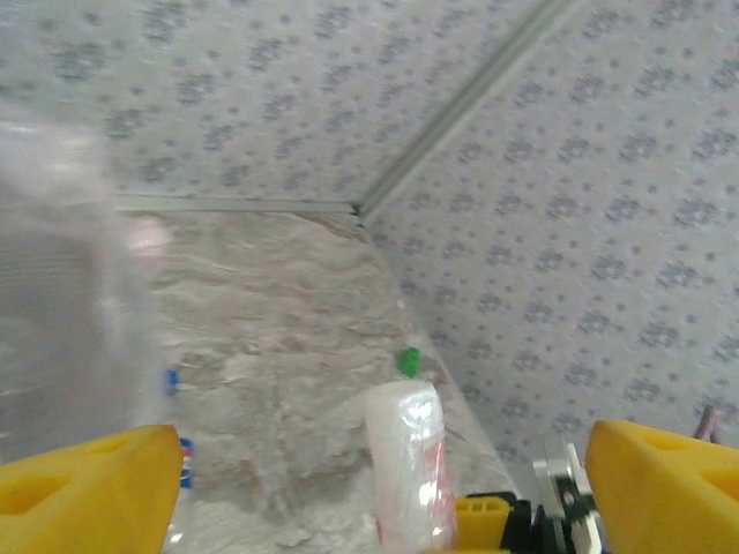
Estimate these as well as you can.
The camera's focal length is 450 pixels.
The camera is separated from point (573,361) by 710 millimeters.
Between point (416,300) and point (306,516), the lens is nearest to point (306,516).
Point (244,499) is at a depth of 448 millimeters.
